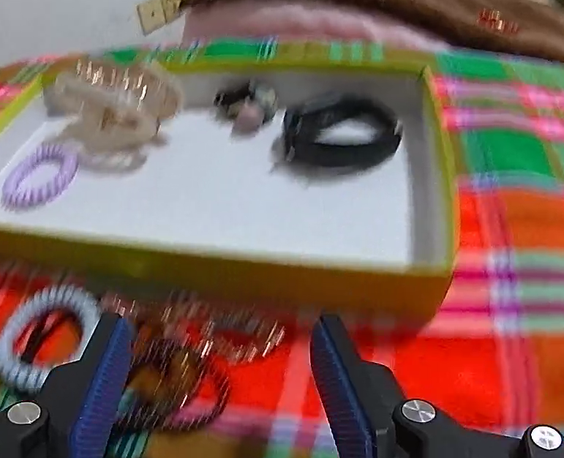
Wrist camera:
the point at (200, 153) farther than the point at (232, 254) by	9 centimetres.
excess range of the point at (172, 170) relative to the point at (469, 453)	18 centimetres.
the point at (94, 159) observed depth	26 centimetres.
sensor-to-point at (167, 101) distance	25 centimetres.
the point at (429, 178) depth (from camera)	22 centimetres.
